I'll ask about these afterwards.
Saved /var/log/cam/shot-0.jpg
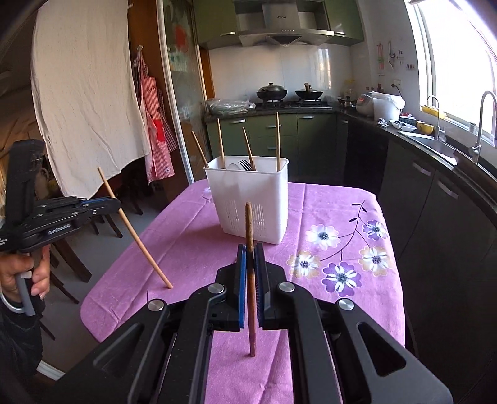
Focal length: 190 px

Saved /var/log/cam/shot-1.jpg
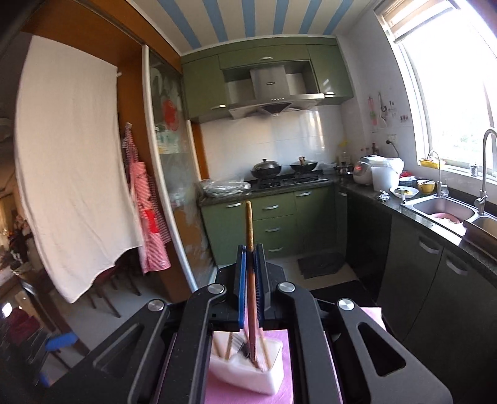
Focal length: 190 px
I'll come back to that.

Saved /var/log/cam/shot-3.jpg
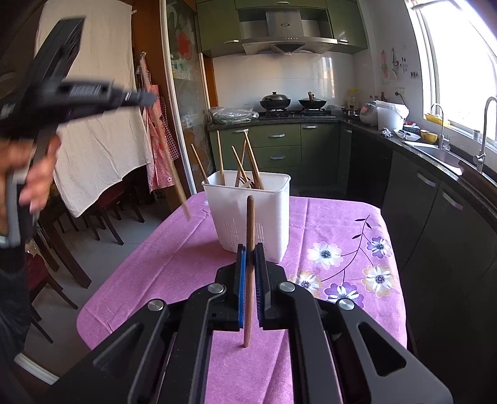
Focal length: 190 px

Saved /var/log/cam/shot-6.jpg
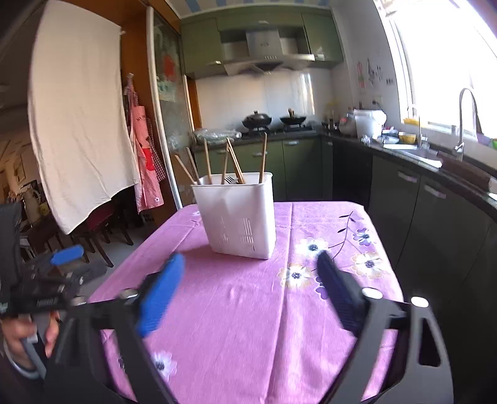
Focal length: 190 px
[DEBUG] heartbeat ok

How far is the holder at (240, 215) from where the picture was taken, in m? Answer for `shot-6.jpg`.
approximately 0.333 m
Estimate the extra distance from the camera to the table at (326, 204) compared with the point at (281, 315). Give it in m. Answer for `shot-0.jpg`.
approximately 0.391 m
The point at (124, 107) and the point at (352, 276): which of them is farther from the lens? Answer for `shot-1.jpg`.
the point at (352, 276)
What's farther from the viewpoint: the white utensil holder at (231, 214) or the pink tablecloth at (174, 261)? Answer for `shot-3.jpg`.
the pink tablecloth
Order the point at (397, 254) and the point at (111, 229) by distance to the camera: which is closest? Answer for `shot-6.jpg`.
the point at (397, 254)
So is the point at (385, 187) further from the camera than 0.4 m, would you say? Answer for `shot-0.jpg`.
yes
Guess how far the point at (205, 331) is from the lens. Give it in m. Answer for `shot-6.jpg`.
approximately 0.233 m
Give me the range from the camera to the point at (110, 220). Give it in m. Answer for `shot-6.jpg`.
approximately 1.584 m
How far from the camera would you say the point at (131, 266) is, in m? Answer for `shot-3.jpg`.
approximately 0.378 m
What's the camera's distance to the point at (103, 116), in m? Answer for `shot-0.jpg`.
approximately 0.813 m
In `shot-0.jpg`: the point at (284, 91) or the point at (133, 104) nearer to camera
the point at (133, 104)
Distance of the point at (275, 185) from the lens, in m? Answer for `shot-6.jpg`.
approximately 1.964 m
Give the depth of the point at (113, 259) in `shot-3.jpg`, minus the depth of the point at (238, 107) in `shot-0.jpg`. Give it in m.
-0.296 m
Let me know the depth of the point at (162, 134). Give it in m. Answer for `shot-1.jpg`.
approximately 1.268 m
